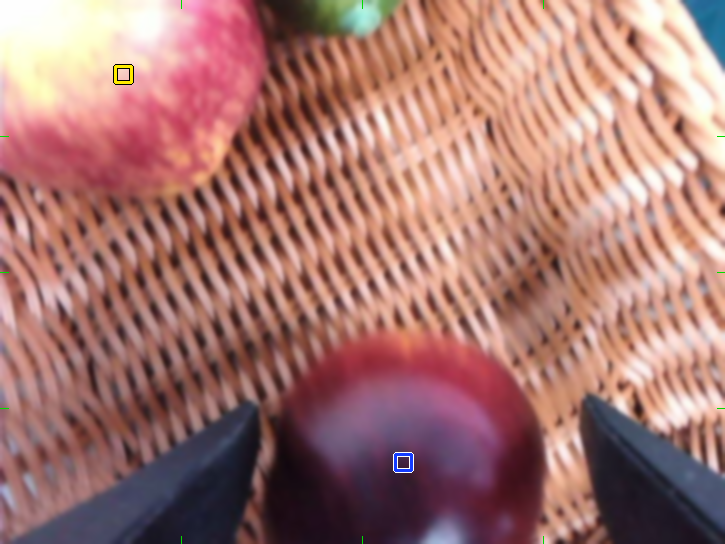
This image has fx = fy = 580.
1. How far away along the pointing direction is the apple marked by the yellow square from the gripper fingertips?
~0.9 centimeters
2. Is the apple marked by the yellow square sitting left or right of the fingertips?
Left
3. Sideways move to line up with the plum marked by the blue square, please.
0.4 centimeters to the left
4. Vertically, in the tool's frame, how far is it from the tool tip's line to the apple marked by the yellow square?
6.7 centimeters up
